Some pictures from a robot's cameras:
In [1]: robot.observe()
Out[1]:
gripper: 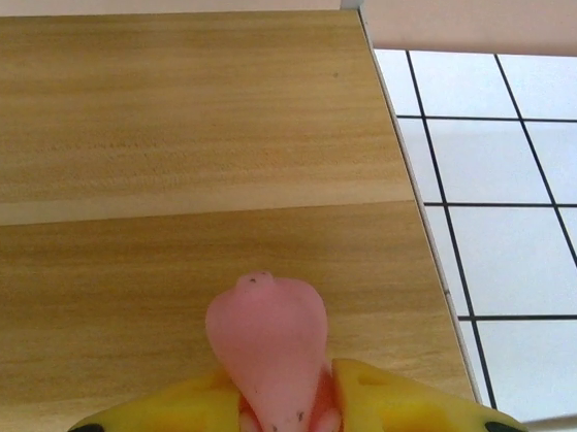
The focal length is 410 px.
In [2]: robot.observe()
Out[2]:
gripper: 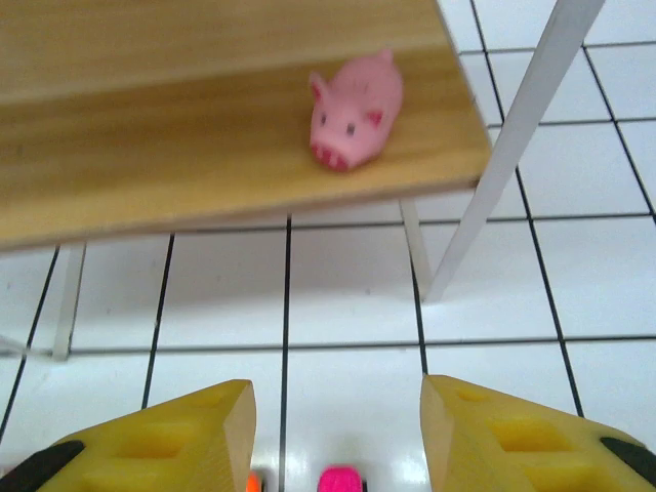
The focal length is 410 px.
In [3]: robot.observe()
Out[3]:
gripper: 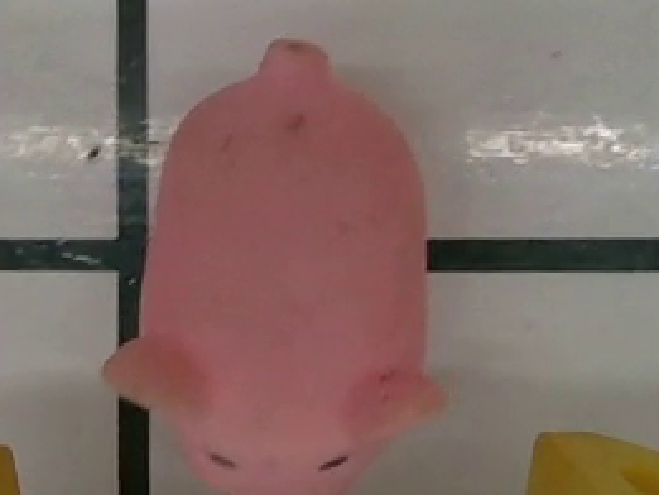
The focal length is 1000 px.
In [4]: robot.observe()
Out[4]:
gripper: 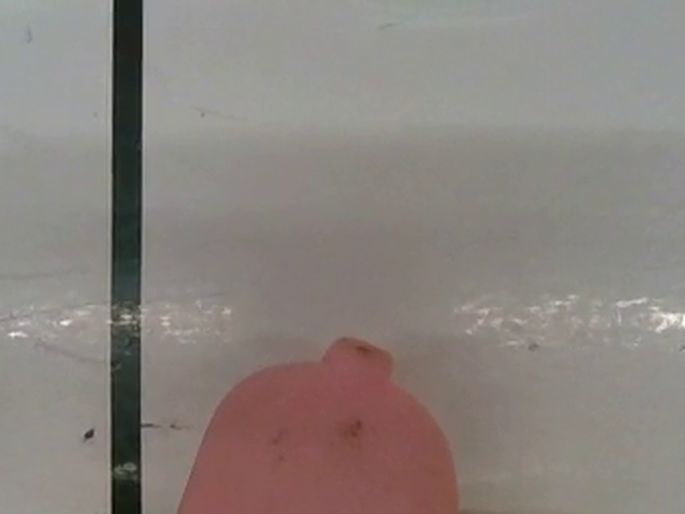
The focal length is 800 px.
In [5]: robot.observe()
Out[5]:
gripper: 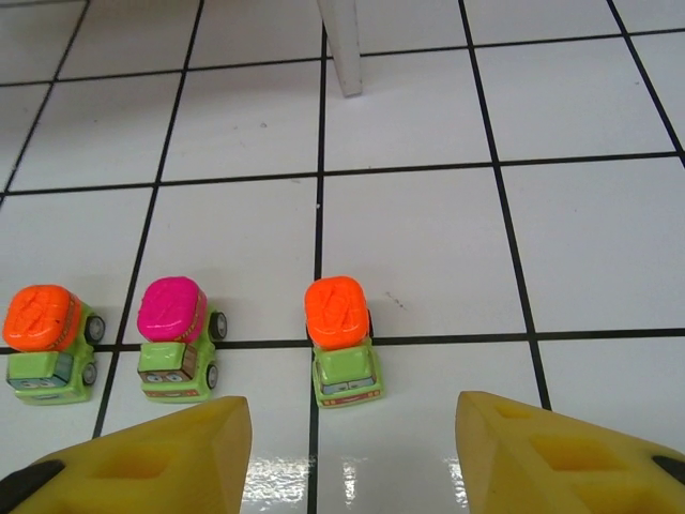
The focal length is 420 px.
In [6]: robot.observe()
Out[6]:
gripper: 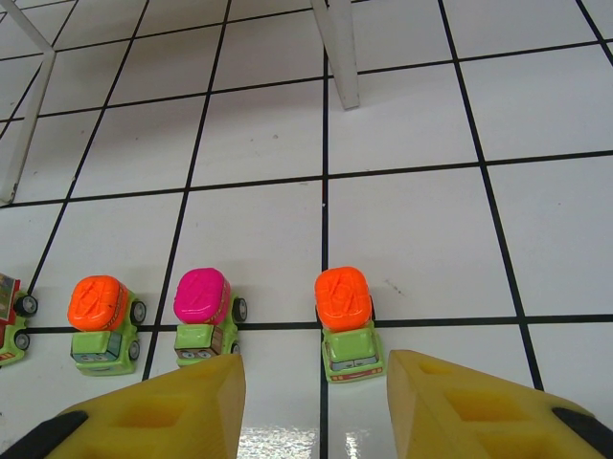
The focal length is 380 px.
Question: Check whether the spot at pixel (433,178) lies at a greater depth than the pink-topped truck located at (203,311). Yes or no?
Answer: yes

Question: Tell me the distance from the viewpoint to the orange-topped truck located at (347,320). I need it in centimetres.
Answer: 17.0 cm

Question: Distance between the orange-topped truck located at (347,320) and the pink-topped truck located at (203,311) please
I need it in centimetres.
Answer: 7.0 cm

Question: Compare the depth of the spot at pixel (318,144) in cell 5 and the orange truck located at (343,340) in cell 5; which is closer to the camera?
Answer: the orange truck located at (343,340) in cell 5

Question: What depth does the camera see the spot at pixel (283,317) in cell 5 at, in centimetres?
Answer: 20.8 cm

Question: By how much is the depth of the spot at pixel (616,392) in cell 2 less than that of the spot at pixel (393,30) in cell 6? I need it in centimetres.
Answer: 4.4 cm

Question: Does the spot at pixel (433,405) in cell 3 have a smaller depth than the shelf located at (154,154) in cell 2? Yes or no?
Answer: yes

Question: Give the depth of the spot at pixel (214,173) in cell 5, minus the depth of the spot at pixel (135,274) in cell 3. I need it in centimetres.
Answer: 13.0 cm

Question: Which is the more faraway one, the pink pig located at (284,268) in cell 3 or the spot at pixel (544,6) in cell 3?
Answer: the spot at pixel (544,6) in cell 3

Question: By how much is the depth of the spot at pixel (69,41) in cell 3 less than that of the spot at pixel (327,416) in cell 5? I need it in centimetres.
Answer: 6.4 cm

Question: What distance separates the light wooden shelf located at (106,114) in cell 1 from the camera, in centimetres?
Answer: 16.9 cm

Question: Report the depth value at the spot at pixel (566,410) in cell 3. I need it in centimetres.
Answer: 12.5 cm

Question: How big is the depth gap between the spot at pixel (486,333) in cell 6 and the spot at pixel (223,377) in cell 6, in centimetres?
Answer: 11.2 cm

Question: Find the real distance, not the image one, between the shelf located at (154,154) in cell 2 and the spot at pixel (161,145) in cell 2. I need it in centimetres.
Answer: 0.5 cm

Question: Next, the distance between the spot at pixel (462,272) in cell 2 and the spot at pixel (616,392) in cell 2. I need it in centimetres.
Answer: 12.8 cm

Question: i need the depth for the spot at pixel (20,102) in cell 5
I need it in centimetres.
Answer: 30.1 cm

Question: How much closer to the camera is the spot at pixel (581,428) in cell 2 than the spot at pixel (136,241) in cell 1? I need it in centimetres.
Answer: 7.6 cm

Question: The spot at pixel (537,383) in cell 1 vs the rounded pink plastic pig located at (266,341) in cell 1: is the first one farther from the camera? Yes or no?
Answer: yes

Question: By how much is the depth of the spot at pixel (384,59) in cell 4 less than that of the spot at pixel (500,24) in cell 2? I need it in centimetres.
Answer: 33.2 cm

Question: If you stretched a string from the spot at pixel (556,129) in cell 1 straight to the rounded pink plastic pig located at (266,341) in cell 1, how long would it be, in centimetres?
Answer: 44.1 cm

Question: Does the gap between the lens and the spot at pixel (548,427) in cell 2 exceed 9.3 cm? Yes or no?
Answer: no

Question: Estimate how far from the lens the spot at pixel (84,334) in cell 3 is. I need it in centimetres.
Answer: 12.5 cm

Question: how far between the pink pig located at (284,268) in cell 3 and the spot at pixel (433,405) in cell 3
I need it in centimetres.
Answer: 2.0 cm

